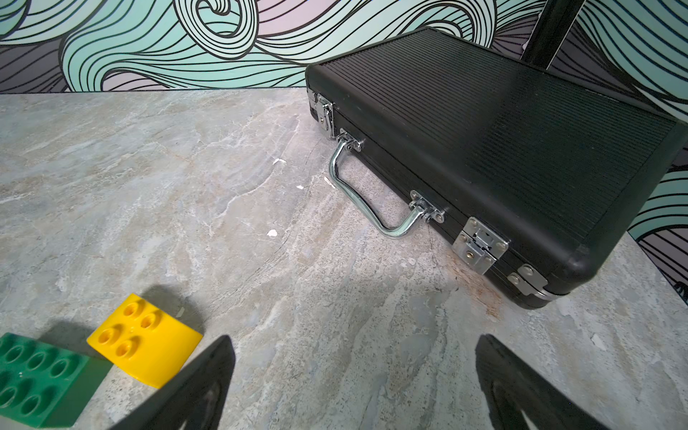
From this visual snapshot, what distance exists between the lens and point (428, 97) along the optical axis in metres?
0.238

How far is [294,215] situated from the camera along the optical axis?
23.4cm

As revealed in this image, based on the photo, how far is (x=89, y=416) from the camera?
144mm

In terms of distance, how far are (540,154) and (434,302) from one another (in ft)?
0.444

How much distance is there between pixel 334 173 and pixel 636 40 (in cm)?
36.8

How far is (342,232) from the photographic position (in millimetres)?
222

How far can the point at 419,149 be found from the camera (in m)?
0.194

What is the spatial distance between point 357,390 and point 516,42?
0.502 meters

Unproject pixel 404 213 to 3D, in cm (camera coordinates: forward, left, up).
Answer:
(23.2, -5.2, -0.1)

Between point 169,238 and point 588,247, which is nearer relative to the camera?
point 588,247

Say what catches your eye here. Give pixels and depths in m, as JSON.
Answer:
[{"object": "shut black case", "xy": [484, 149], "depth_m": 0.191}, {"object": "yellow round-topped brick", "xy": [149, 335], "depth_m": 0.152}]

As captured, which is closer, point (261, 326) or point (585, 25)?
point (261, 326)

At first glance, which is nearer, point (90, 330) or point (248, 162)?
point (90, 330)

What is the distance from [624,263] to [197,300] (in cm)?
34.7

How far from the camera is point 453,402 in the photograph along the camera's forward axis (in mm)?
148

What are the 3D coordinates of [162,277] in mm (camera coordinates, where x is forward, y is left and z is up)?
(195, 152, -49)

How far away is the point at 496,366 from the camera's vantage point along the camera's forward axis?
0.275 feet

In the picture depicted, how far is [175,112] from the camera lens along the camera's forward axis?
0.341 m
